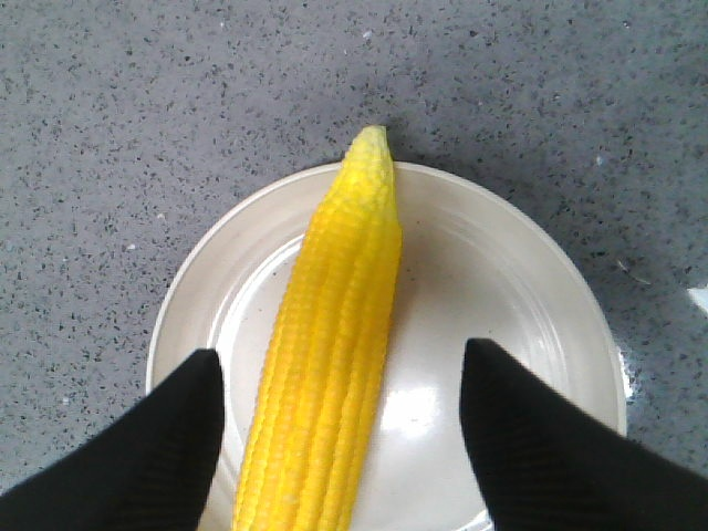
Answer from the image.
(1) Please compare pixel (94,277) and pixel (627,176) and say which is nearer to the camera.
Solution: pixel (627,176)
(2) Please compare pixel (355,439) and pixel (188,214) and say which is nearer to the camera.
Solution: pixel (355,439)
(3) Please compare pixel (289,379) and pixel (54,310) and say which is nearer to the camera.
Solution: pixel (289,379)
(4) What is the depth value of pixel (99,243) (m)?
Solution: 0.271 m
